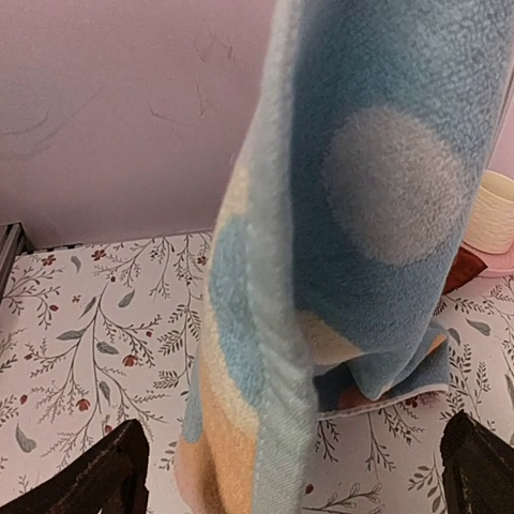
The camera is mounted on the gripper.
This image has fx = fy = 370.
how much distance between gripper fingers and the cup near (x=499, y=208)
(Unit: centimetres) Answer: Approximately 42.9 cm.
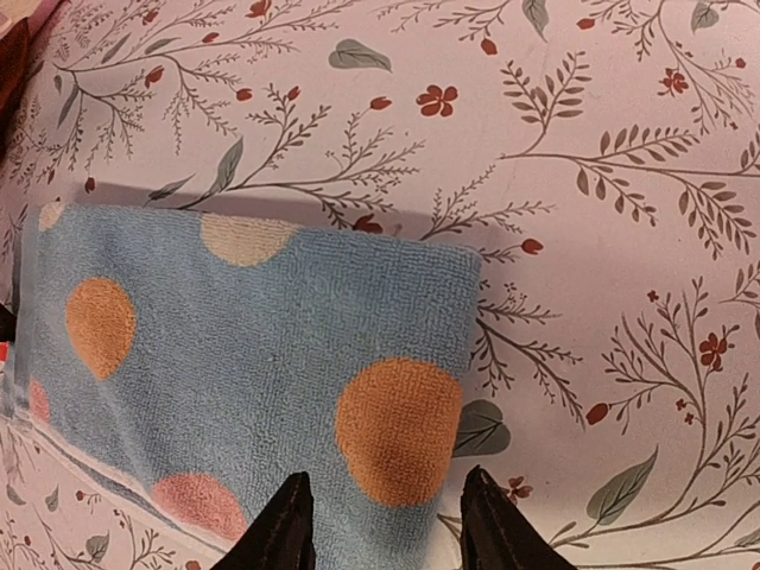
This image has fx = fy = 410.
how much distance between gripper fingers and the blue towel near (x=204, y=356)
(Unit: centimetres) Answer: Approximately 8.1 cm.
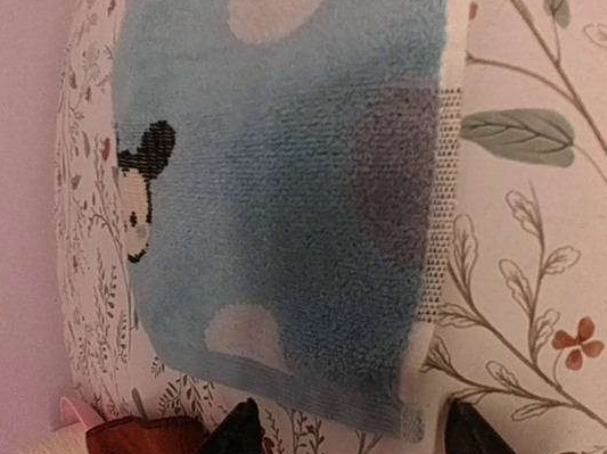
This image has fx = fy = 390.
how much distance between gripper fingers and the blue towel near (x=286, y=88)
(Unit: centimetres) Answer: Approximately 10.0 cm.
